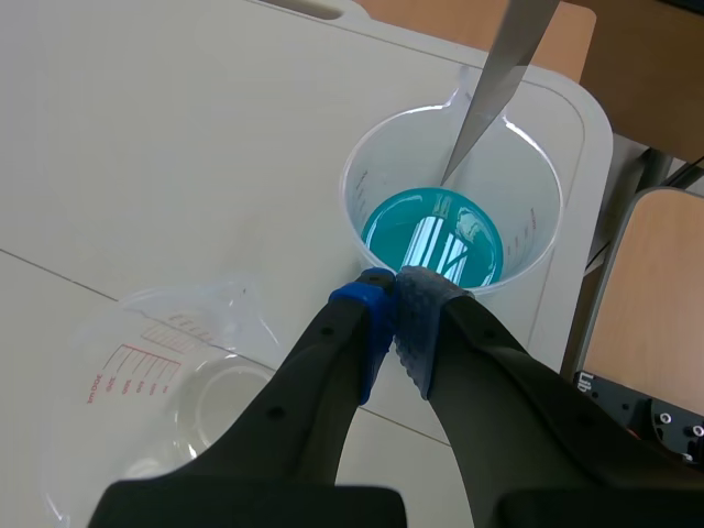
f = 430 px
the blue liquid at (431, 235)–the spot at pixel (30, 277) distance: 24cm
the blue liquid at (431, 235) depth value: 24cm
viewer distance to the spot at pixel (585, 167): 28cm
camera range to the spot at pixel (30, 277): 26cm
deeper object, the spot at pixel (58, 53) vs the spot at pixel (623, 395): the spot at pixel (623, 395)
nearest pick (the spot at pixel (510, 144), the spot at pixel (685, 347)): the spot at pixel (510, 144)
